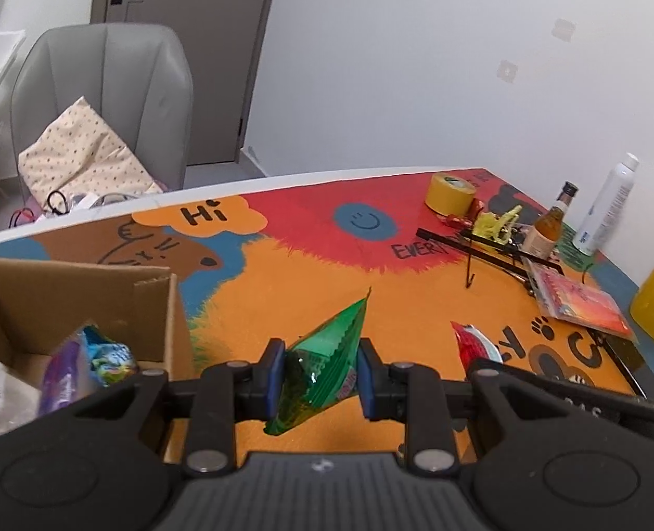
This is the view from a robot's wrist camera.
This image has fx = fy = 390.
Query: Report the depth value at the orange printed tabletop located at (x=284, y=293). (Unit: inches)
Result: 15.4 in
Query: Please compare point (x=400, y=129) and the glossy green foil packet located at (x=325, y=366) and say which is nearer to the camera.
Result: The glossy green foil packet located at (x=325, y=366)
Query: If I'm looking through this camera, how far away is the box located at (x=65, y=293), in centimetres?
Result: 21.8 cm
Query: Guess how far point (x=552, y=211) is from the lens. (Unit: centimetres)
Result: 54.4 cm
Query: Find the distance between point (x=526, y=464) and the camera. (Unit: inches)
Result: 2.2 in
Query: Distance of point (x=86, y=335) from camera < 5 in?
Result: No
